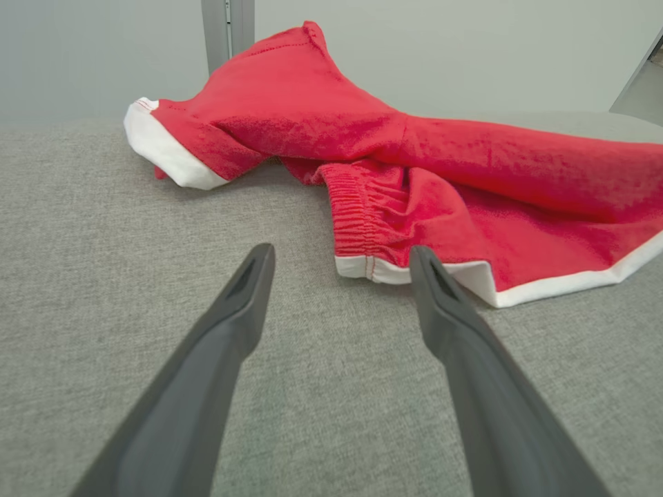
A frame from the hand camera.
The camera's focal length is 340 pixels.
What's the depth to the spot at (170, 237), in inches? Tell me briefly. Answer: Somewhere near 6.6 inches.
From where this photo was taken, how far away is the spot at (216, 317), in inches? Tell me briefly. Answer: That's 3.1 inches.
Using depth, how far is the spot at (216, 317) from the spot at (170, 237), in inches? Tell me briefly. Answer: The distance is about 4.2 inches.
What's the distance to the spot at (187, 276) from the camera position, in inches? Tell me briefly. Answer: It's 6.0 inches away.
